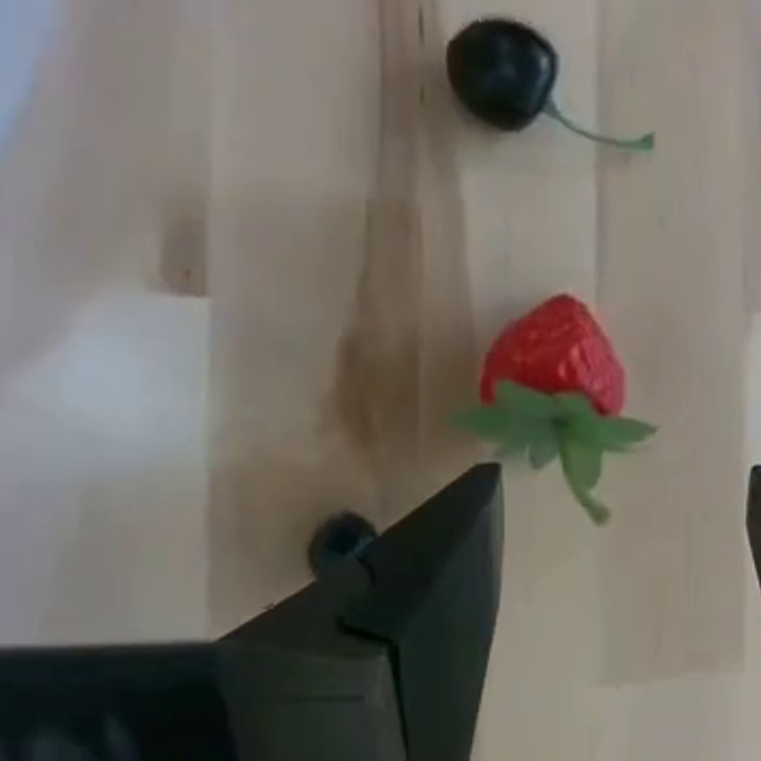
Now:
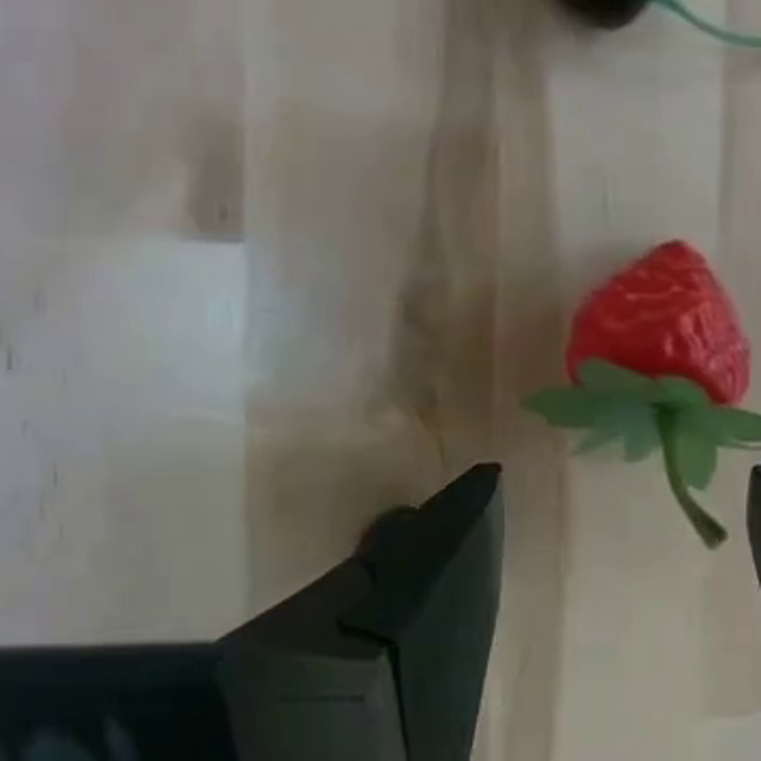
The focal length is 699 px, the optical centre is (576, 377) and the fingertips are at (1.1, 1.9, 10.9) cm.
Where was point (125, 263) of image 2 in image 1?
[102, 315]
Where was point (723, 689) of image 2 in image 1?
[619, 659]
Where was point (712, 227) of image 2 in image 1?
[592, 283]
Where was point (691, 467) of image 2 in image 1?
[581, 468]
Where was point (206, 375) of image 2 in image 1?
[172, 407]
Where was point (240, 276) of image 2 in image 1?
[204, 325]
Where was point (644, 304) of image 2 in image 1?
[542, 341]
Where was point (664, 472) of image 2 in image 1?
[562, 473]
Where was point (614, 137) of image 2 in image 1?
[513, 215]
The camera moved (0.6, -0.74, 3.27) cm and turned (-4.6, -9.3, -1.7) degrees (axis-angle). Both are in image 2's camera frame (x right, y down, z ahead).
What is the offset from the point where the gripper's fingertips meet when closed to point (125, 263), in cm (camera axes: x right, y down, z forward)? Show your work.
In image 1: (102, 315)
Lens distortion: small
Corrected for the turn = (102, 315) rotated by (4.6, 9.3, 1.7) degrees = (251, 254)
Parallax in x = 251 - 125 = 126 px
Pixels from centre = 251 - 576 = -325 px
Depth = (focal length × move right - pixels from centre × move ahead) / parallax = (699 × 0.6 - (-325) × 3.27) / 126 = (419.4 - (-1062.75)) / 126 = 1482.15 / 126 = 11.8 cm
Right of the camera ≈ -7.8 cm
Down from the camera ≈ -1.9 cm
Offset = (right, down, depth) - fingertips = (-7.8, -1.9, 11.8) - (1.1, 1.9, 10.9) = (-8.9, -3.8, 0.9) cm
Is that point where the fingertips would close? no
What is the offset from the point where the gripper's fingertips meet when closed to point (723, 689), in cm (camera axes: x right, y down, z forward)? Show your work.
In image 1: (619, 659)
Lens distortion: small
Corrected for the turn = (619, 659) rotated by (4.6, 9.3, 1.7) degrees = (725, 604)
Parallax in y = 604 - 689 = -85 px
Pixels from centre = 604 - 377 = 227 px
Depth = (focal length × move down - pixels from centre × move ahead) / parallax = (699 × (-0.74) - 227 × 3.27) / (-85) = (-517.26 - 742.29) / (-85) = -1259.55 / (-85) = 14.8 cm
Right of the camera = (x - centre x) × depth / focal length = (723 - 576) × 14.8 / 699 = 3.1 cm
Down from the camera = (y - centre y) × depth / focal length = (689 - 377) × 14.8 / 699 = 6.6 cm
Offset = (right, down, depth) - fingertips = (3.1, 6.6, 14.8) - (1.1, 1.9, 10.9) = (2.0, 4.7, 3.9) cm
Is that point where the fingertips would close? no
